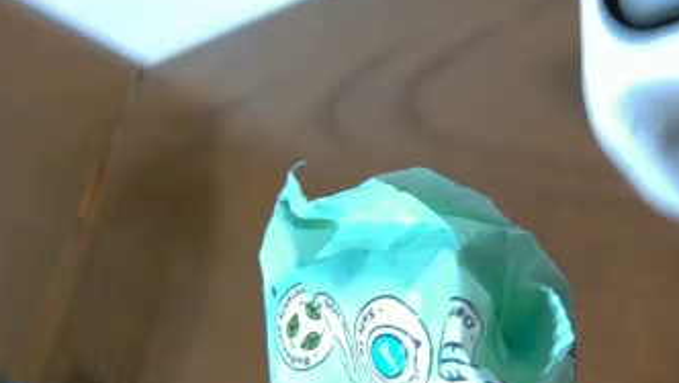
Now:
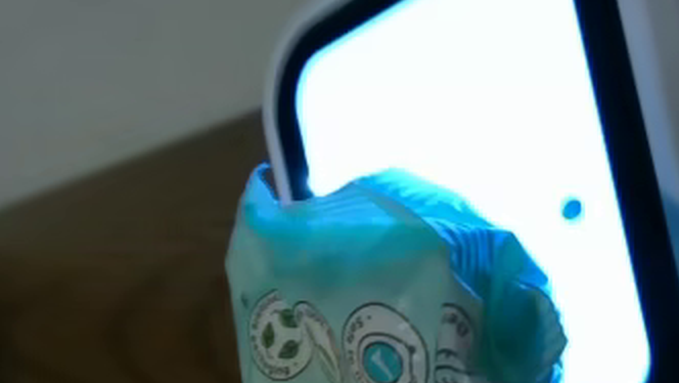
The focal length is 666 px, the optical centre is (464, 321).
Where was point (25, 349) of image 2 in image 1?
[237, 143]
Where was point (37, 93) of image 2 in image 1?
out of view
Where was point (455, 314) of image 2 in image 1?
moved
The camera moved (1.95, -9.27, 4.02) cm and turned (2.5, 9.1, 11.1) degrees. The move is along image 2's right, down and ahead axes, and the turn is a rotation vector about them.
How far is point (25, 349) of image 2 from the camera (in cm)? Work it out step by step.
Match in image 1: (237, 143)
Lens distortion: small
Without the rotation = (237, 143) rotated by (-2.5, -9.1, -11.1) degrees = (84, 222)
Parallax in y = 222 − 349 = -127 px
Pixels from centre = 222 − 321 = -99 px
Depth = (focal length × move down − pixels from centre × move ahead) / parallax = (666 × (-9.27) − (-99) × 4.02) / (-127) = (-6173.82 − (-397.98)) / (-127) = -5775.84 / (-127) = 45.5 cm
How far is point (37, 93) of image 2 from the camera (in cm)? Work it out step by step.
Match in image 1: out of view, so can't triangulate
Estimated depth ≈ 32.8 cm
